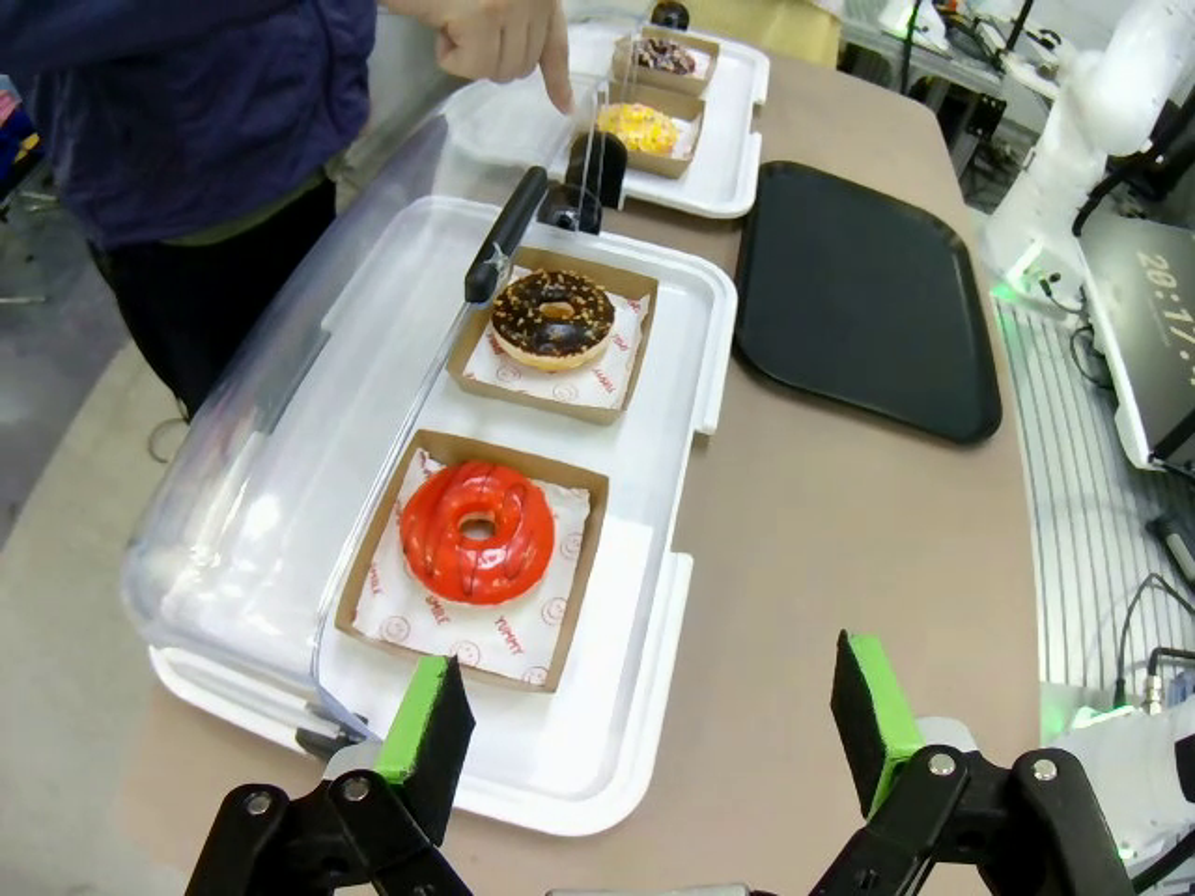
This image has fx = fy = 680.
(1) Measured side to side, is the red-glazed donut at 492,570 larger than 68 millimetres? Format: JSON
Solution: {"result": true}
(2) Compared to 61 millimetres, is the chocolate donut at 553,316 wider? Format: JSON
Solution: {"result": true}
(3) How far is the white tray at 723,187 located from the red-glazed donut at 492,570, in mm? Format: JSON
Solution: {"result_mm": 487}
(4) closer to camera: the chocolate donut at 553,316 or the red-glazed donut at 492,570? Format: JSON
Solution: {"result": "red-glazed donut"}
